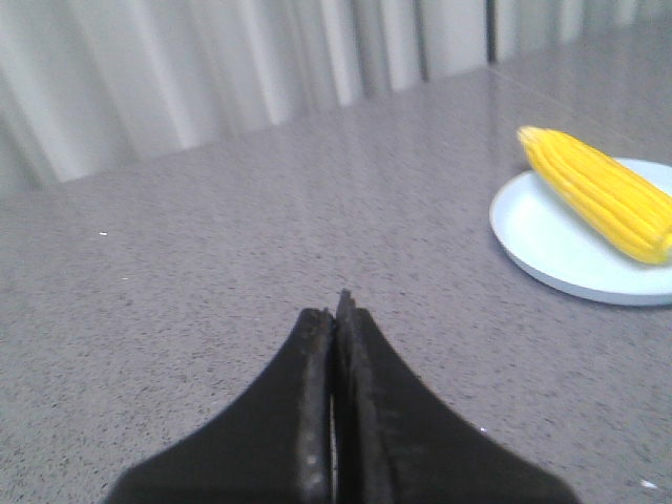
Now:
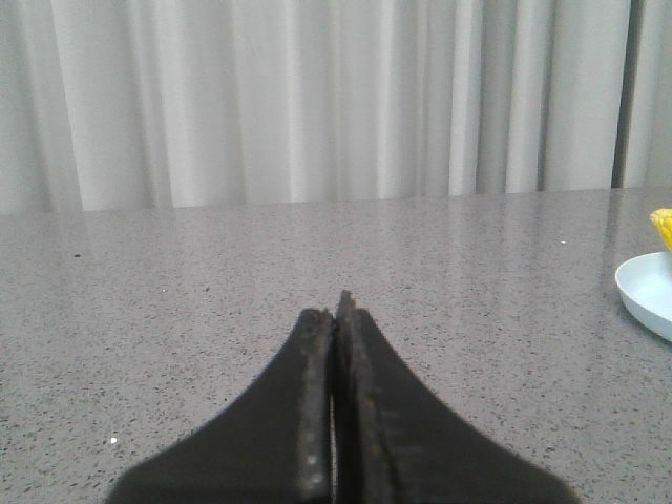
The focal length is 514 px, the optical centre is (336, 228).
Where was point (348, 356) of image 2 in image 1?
on the gripper
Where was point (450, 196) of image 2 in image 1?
[342, 108]
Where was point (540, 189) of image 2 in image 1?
[424, 77]
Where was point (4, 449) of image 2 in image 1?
out of view
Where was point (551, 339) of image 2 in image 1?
[444, 296]
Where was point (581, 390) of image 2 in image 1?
[470, 352]
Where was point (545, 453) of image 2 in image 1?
hidden
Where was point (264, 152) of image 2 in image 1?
[136, 103]
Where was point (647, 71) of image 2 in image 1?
out of view
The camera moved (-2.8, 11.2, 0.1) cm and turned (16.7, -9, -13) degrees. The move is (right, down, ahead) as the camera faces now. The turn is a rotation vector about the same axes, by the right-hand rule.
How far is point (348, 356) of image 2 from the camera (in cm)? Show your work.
In image 1: it moves with the camera, so can't triangulate
Estimated depth: about 10.0 cm
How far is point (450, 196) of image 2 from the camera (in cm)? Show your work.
In image 1: (342, 108)
Lens distortion: small
Without the rotation = (342, 108) rotated by (-16.7, 9, 13) degrees = (432, 272)
Disparity in y = 272 - 196 = 76 px
Pixels from centre = 272 - 228 = 44 px
Depth = (focal length * move down - pixels from centre * move ahead) / disparity = (514 * 11.2 - 44 * 0.1) / 76 = (5756.8 - 4.4) / 76 = 5752.4 / 76 = 75.7 cm
